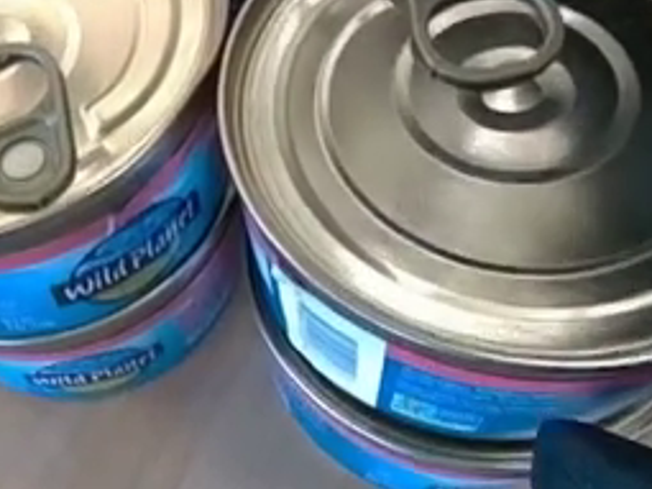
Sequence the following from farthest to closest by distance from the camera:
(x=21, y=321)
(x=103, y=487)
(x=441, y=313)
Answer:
(x=103, y=487) → (x=21, y=321) → (x=441, y=313)

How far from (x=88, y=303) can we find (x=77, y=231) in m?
0.02

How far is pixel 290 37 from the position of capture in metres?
0.13

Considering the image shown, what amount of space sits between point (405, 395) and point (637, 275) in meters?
0.03

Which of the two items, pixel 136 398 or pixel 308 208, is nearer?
pixel 308 208

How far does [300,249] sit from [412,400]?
0.03 m

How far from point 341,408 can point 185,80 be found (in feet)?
0.19

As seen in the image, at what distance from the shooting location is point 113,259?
0.440 feet

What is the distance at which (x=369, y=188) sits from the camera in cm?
11.9

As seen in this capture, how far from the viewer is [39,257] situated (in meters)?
0.12

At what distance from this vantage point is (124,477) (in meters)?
0.18

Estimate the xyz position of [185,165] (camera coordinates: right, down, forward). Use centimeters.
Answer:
(-2.3, -1.3, 13.3)

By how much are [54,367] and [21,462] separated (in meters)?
0.03

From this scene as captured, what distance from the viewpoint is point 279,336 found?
139mm

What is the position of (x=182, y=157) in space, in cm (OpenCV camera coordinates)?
(-2.3, -1.4, 13.2)

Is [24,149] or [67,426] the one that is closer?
[24,149]

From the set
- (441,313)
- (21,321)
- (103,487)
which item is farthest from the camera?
(103,487)

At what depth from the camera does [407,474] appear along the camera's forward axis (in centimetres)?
15.9

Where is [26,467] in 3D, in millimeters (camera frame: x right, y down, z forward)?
(-68, 51, 178)

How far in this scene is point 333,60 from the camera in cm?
12.7

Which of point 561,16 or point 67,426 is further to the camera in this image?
point 67,426

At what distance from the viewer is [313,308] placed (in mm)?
117

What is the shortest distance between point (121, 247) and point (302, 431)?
0.233ft
